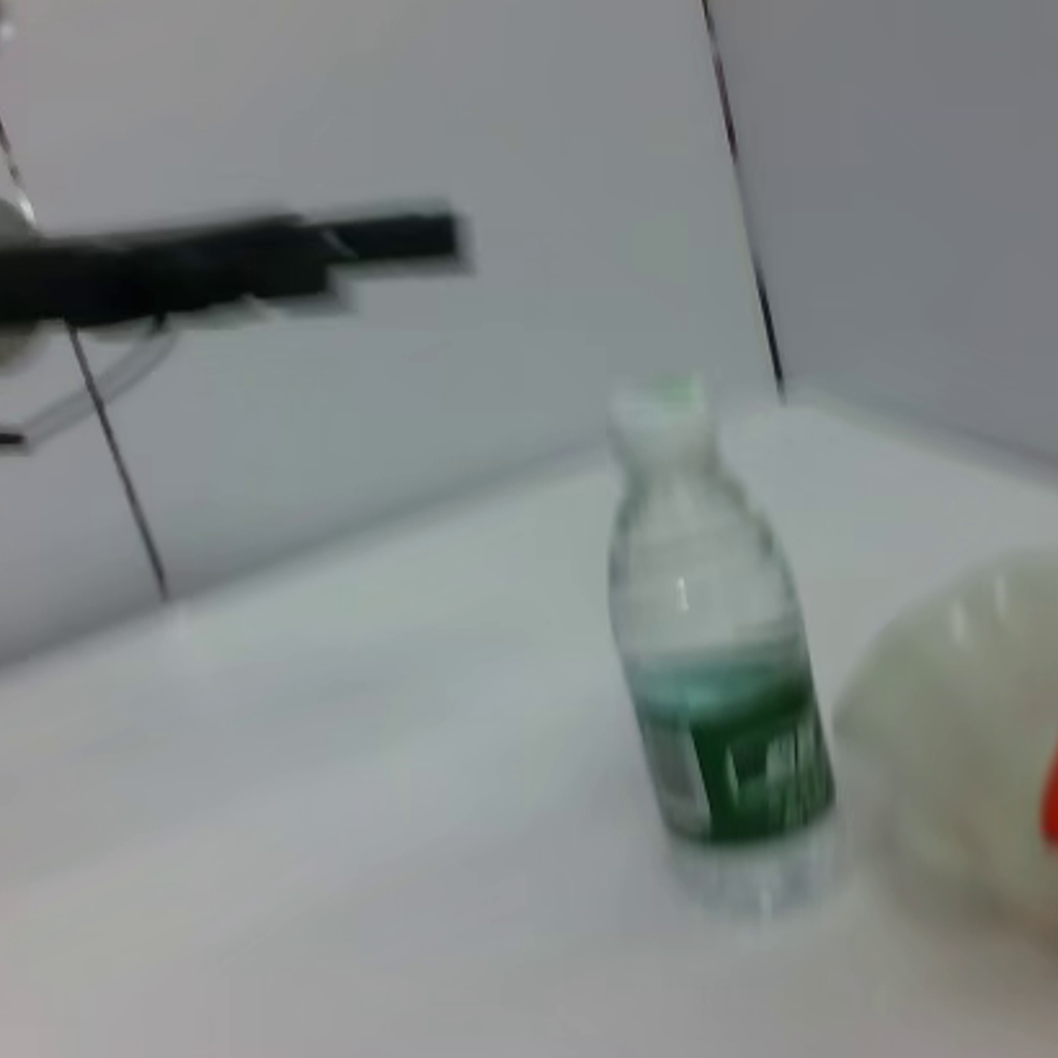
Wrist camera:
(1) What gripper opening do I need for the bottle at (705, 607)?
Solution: about 5.7 centimeters
